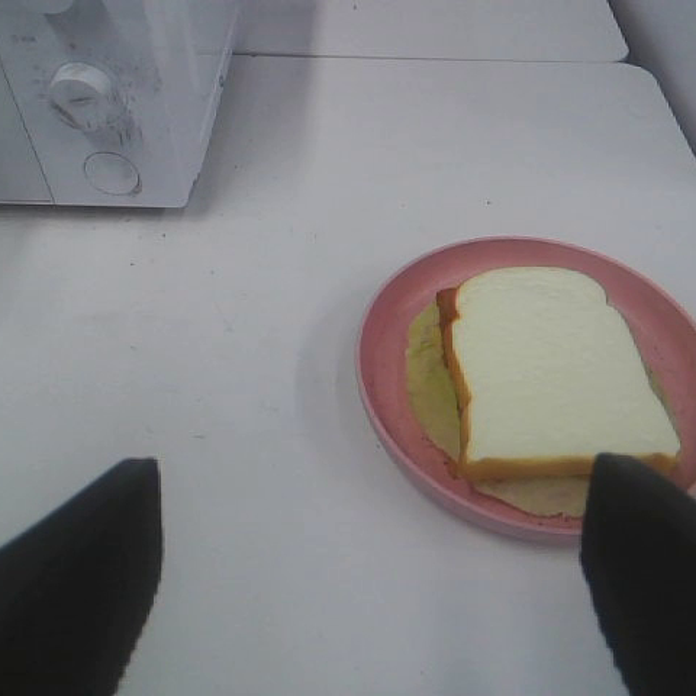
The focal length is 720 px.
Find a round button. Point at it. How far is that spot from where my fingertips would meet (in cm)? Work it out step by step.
Where the fingertips would meet: pixel (374, 508), depth ~ 12.0 cm
Round button: pixel (110, 173), depth ~ 49.4 cm
Forward = object depth - fingertip depth = 49.4 - 12.0 = 37.4 cm
Right of the fingertips ~ -17.8 cm
Down from the fingertips ~ -13.1 cm
Distance = sqrt(forward**2 + right**2 + down**2) = sqrt(37.4**2 + (-17.8)**2 + (-13.1)**2) = 43.4 cm
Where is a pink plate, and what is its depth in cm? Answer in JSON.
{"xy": [674, 348], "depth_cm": 44.6}
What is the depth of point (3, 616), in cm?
7.2
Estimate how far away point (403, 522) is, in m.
0.381
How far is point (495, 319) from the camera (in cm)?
41.2
